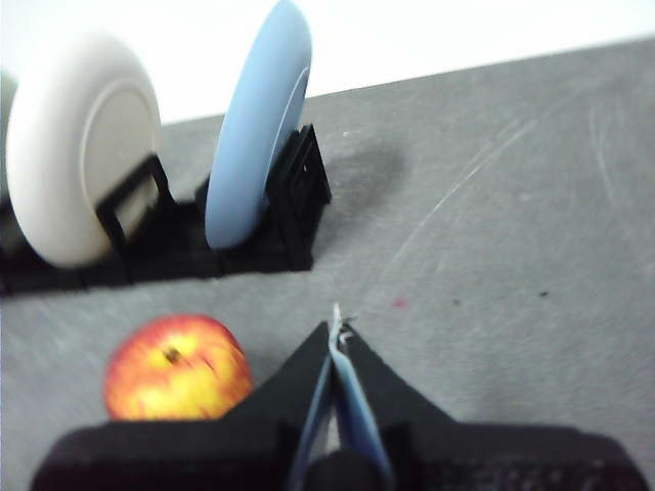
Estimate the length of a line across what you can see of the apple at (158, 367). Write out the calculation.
True size: about 6.9 cm
Edge pixels: (108, 368), (248, 366)
Size in the image = sqrt((248 - 108)^2 + (368 - 366)^2) = 140 px
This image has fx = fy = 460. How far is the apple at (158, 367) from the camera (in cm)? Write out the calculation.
Depth = focal length * true size / size in the image = 460 * 6.9 / 140 = 22.7 cm
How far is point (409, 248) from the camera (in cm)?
36.3
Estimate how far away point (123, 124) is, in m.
0.397
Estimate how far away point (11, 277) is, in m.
0.427
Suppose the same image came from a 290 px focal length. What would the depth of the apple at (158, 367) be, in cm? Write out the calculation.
Depth = focal length * true size / size in the image = 290 * 6.9 / 140 = 14.3 cm
